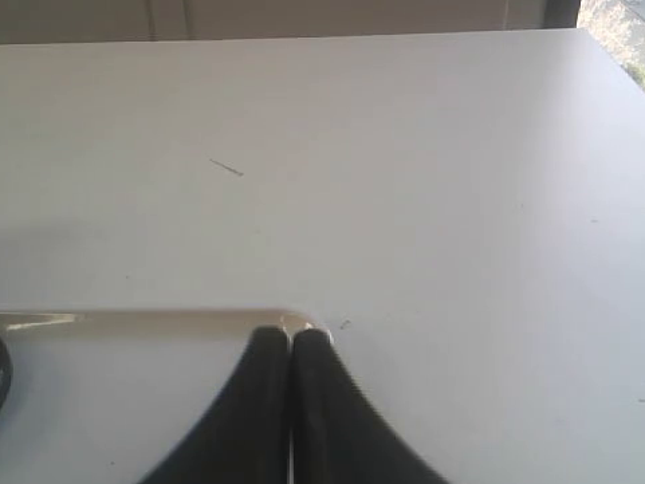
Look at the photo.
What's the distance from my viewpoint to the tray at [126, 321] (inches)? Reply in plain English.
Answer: The camera sees the tray at [126, 321] at a depth of 15.0 in.
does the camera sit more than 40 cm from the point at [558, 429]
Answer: no
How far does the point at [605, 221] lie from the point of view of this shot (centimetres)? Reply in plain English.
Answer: The point at [605, 221] sits 45.2 cm from the camera.
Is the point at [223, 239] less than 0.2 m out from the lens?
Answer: no
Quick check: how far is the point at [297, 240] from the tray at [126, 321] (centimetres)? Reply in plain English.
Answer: The direct distance between the point at [297, 240] and the tray at [126, 321] works out to 12.2 cm.
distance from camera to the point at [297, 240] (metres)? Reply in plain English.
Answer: From the viewpoint of this photo, the point at [297, 240] is 0.440 m away.
